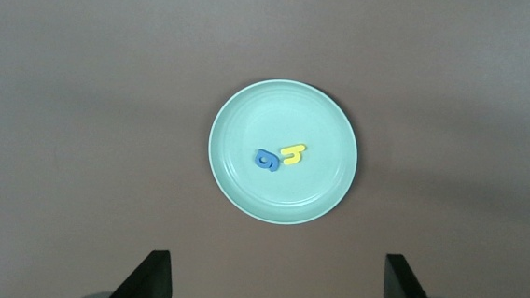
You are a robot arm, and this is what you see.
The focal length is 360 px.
Query: To aim straight at the blue plate near (283, 144), how far up or down in the gripper's frame should the gripper travel?
Result: 0.8 inches up.
Query: After a 27 inches push forward along its pointing axis, is the end effector still shy of the blue plate near (283, 144)?
a: Yes
b: No
Result: b
Query: From the tips of the fingers, how far forward along the approach axis is the blue letter near (268, 161)?
a: 13.2 inches
b: 26.9 inches
Result: a
Query: What's the lateral misalignment of the blue letter near (268, 161) relative to the jaws?
a: 1.4 inches to the right
b: 1.4 inches to the left
Result: b
